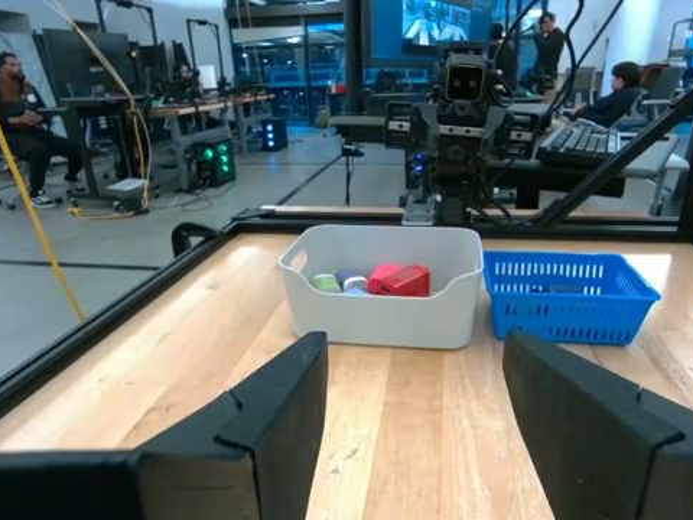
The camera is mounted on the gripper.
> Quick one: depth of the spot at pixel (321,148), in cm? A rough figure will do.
I'd say 563 centimeters.
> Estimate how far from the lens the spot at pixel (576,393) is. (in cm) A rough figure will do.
Roughly 7 centimeters from the viewpoint.
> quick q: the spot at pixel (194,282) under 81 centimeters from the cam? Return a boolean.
True
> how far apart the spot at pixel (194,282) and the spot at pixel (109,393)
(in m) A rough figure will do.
Somewhere around 0.23 meters.
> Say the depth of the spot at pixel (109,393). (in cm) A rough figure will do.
About 41 centimeters from the camera.
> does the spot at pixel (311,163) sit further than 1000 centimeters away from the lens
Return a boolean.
False
